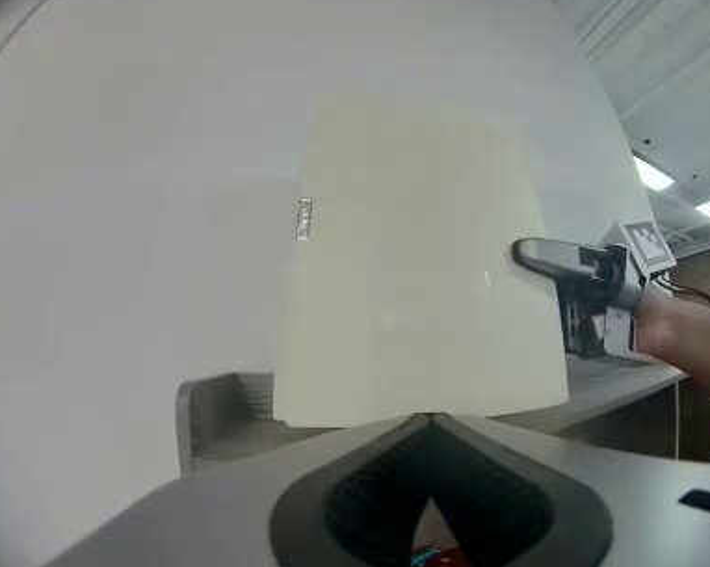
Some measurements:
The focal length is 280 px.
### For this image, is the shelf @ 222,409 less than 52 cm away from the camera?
yes

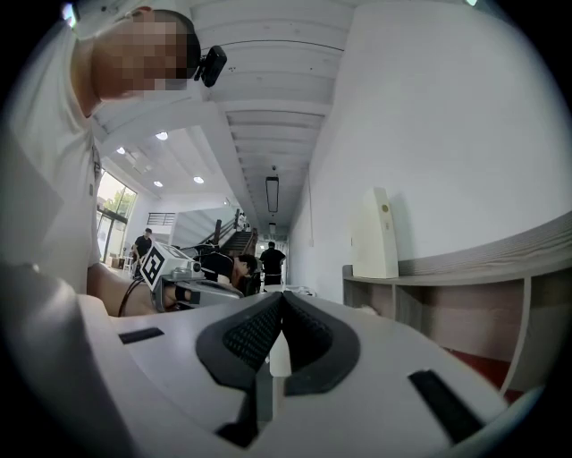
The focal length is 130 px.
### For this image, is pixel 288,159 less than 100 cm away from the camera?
no

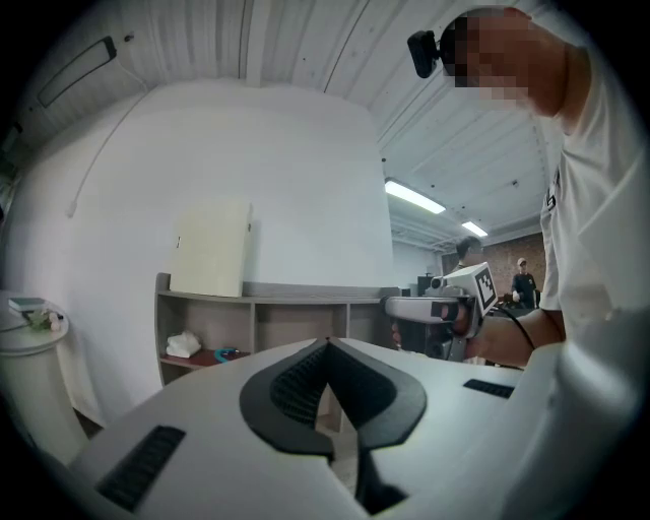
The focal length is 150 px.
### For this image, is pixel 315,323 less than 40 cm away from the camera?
no

